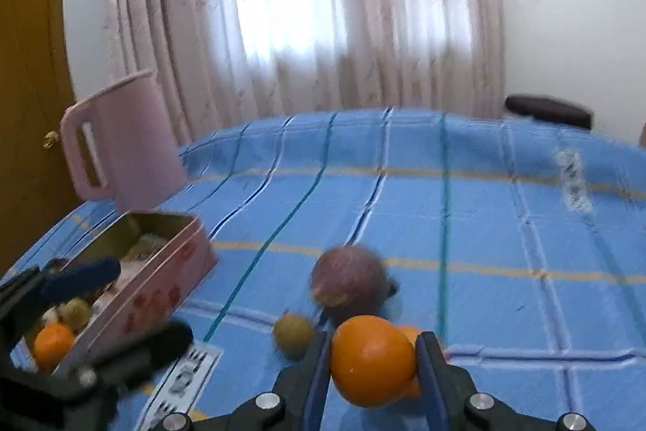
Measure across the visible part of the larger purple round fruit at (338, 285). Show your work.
True size ≈ 4.7 cm
Opposite edges: (311, 292), (388, 273)
Apparent size = √((388 − 311)² + (292 − 273)²) = 79 px
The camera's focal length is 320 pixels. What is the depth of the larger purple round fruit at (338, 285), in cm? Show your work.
Depth = focal length × true size / apparent size = 320 × 4.7 / 79 = 19.0 cm
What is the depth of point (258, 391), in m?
0.164
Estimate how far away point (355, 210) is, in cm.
31.3
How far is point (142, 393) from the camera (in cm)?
15.7
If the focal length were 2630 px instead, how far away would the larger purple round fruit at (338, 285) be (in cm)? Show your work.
Depth = focal length × true size / apparent size = 2630 × 4.7 / 79 = 156.5 cm
